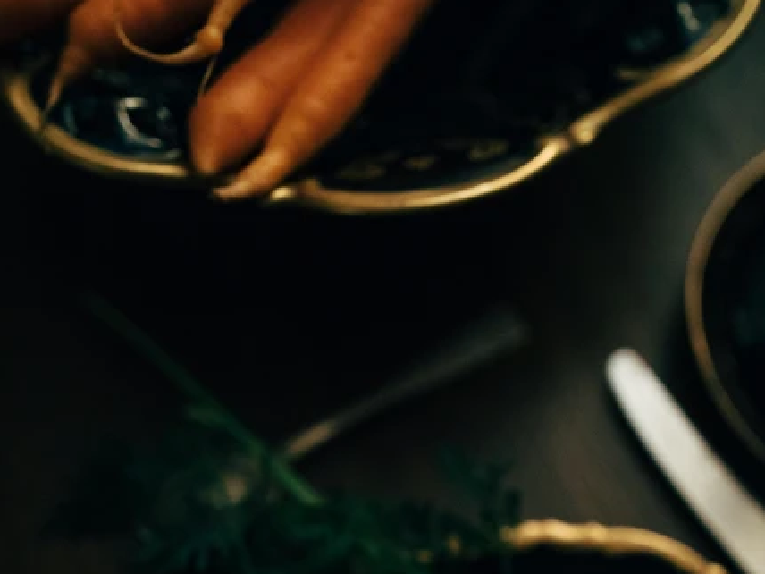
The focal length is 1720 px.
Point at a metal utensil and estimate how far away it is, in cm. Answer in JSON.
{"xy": [422, 376], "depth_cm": 53.2}
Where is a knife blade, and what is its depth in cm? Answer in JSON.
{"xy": [746, 524], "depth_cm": 51.0}
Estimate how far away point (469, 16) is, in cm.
51.4
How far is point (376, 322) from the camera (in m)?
0.55
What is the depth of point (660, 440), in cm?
52.1
